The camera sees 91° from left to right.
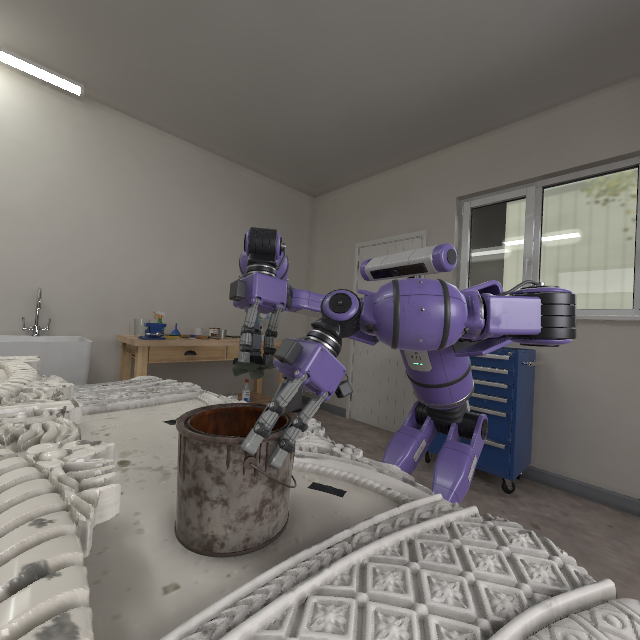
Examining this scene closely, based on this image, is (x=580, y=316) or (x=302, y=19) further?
(x=580, y=316)

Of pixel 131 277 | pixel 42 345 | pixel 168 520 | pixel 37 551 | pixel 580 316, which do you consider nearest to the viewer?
pixel 37 551

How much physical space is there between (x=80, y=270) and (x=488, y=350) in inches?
117.14

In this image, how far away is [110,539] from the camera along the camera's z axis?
46.5 centimetres

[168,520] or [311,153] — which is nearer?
[168,520]

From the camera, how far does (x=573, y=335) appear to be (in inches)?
19.31

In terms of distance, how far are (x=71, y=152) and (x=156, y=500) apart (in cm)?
302.7

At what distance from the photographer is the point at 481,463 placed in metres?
2.148

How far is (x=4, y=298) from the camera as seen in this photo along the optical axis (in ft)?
7.331

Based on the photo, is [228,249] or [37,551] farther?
[228,249]

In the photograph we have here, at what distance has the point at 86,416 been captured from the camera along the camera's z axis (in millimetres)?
1010

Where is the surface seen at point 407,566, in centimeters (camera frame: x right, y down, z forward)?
(11.6, 32.5, 41.1)

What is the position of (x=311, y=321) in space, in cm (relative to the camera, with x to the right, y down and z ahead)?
(-11.4, 2.0, 417.4)

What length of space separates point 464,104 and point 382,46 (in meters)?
0.843

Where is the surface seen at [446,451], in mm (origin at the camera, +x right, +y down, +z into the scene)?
(435, 452, 1070)

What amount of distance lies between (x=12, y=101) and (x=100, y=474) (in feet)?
10.466

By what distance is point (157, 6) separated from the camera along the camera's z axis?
1.755 metres

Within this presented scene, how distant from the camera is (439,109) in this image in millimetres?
2438

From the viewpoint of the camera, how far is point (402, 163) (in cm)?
325.8

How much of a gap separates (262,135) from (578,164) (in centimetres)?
255.3

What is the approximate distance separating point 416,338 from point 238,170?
359.7cm

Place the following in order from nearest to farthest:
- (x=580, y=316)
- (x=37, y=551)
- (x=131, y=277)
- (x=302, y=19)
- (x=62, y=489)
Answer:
(x=37, y=551), (x=62, y=489), (x=302, y=19), (x=580, y=316), (x=131, y=277)

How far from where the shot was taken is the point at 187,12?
70.05 inches
